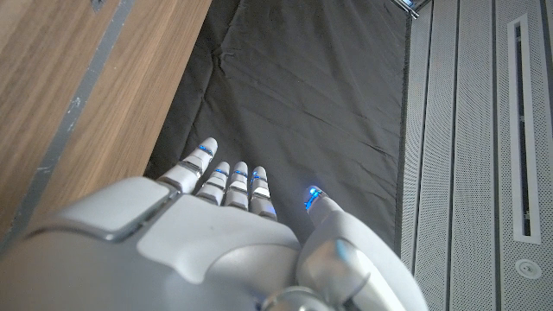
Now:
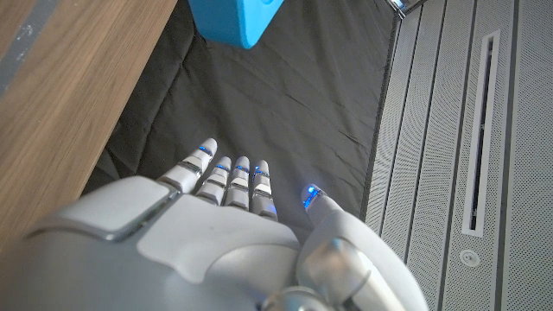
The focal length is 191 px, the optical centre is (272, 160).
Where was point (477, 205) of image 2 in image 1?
[528, 207]
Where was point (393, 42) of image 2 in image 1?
[409, 44]
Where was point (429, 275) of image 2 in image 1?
[479, 289]
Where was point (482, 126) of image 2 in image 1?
[521, 118]
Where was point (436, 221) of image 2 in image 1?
[480, 229]
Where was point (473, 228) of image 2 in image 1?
[527, 234]
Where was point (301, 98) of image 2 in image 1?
[321, 113]
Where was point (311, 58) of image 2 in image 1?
[327, 72]
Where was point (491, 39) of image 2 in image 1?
[517, 24]
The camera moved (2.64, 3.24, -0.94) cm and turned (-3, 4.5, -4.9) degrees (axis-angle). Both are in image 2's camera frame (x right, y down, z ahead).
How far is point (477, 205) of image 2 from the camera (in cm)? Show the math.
Same point in image 1: (528, 207)
Lens distortion: small
Corrected for the turn = (528, 207) rotated by (3, -4.5, 4.9) degrees = (483, 212)
Shift in y = 212 − 205 = 7 px, too small to triangulate
Depth ≈ 101.7 cm
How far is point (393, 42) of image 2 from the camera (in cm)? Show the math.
Same point in image 1: (409, 44)
Lens distortion: small, but non-square pixels can throw off triangulation
Depth ≈ 97.7 cm
